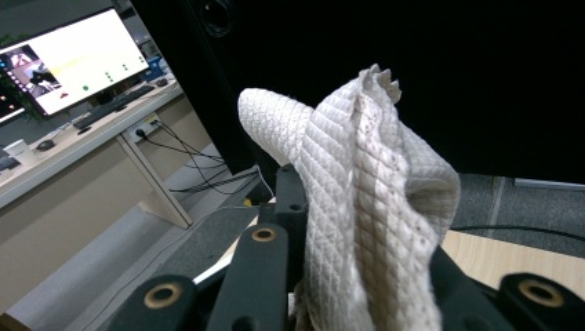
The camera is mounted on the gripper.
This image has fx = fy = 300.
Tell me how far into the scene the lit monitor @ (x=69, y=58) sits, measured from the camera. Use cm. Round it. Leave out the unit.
155
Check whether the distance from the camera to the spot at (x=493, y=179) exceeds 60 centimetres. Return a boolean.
True
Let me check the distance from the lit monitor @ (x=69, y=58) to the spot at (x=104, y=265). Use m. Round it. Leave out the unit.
1.20
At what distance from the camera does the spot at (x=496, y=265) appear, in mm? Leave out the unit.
379
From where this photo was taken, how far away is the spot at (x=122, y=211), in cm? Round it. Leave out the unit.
153
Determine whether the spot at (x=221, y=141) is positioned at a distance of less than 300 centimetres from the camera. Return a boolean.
True
